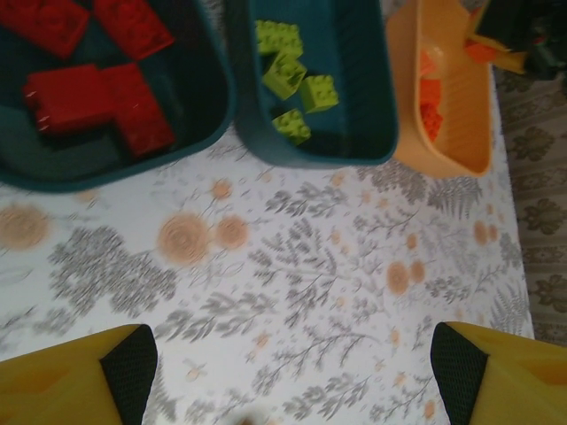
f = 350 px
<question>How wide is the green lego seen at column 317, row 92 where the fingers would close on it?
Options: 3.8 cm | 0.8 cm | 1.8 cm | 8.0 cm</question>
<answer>3.8 cm</answer>
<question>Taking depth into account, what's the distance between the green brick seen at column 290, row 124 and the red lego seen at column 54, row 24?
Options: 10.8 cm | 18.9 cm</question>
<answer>18.9 cm</answer>
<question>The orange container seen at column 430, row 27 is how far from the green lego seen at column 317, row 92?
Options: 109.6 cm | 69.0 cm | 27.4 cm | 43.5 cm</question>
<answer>27.4 cm</answer>
